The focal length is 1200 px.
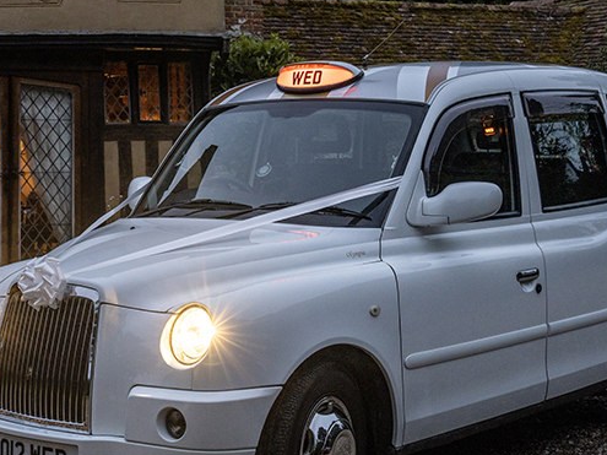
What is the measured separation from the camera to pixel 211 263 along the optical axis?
15.7 ft

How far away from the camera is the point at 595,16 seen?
24.1 m

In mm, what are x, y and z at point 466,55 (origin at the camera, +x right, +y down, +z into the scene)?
(2972, -3129, 21987)

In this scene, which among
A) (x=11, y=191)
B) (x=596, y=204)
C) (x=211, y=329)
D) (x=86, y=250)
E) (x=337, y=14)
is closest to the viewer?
(x=211, y=329)

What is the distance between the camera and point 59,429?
4.63 metres

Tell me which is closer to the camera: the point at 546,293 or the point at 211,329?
the point at 211,329

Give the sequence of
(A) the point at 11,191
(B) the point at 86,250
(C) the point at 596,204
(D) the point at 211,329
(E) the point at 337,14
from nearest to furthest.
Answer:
(D) the point at 211,329, (B) the point at 86,250, (C) the point at 596,204, (A) the point at 11,191, (E) the point at 337,14

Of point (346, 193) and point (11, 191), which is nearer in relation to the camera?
point (346, 193)

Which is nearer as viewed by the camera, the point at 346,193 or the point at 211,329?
the point at 211,329

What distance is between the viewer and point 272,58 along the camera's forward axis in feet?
45.9

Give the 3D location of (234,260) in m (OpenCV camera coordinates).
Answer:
(-0.28, 0.13, 4.82)

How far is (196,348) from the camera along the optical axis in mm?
4452

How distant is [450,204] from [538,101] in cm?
137

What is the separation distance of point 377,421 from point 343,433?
0.94 ft

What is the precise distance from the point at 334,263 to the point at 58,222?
8.83 m

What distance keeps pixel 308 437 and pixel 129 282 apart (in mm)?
928

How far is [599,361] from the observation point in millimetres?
6426

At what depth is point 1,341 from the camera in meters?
4.88

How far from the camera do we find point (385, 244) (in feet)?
17.2

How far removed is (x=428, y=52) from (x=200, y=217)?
1633 centimetres

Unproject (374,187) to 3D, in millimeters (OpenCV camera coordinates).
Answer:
(319, -182, 5397)

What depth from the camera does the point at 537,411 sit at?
6048mm

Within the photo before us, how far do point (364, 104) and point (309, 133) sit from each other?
0.30m
